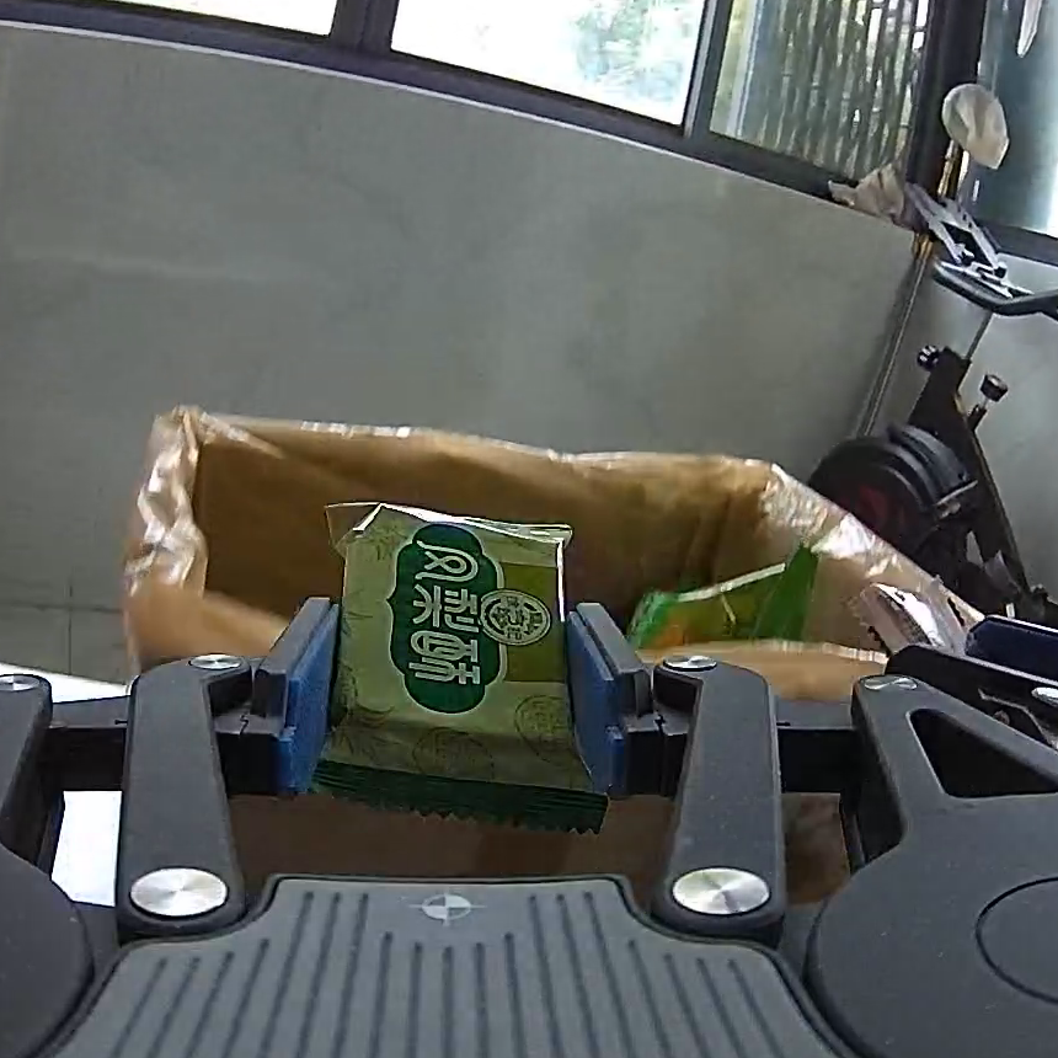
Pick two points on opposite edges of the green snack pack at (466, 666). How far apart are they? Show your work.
Real span ≈ 4.7 cm
Edge pixels: (460, 814), (472, 519)
Span in the image = √((472 - 460)² + (814 - 519)²) = 295 px
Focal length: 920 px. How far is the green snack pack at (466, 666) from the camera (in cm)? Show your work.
Depth = focal length · real span / span in the image = 920 · 4.7 / 295 = 14.7 cm
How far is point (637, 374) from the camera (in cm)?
185.4
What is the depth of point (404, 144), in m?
1.548
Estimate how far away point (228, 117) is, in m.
1.430
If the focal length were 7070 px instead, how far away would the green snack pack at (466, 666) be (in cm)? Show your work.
Depth = focal length · real span / span in the image = 7070 · 4.7 / 295 = 112.6 cm
